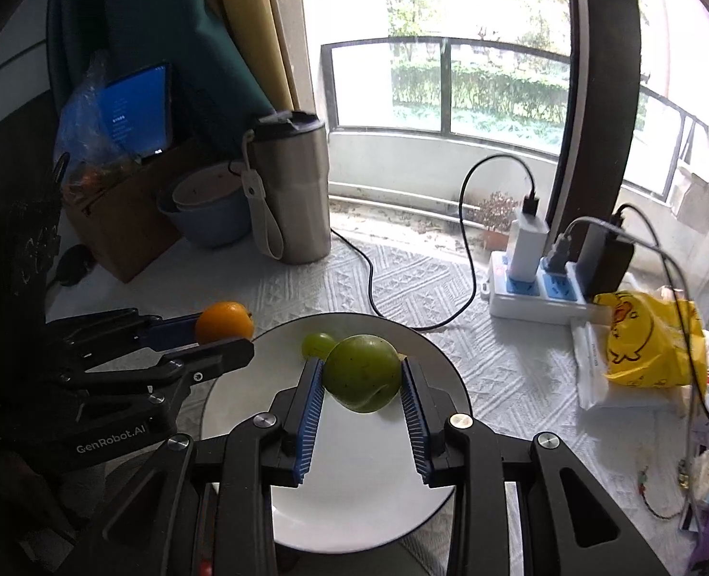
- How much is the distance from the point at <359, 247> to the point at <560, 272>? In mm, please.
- About 230 millimeters
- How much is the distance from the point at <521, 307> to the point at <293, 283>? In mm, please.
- About 230 millimeters
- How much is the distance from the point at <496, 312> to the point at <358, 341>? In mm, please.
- About 184 millimeters
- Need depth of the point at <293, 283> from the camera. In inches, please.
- About 12.3 inches
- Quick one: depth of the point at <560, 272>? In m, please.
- About 0.245 meters
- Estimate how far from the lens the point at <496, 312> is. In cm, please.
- About 24.8 centimeters
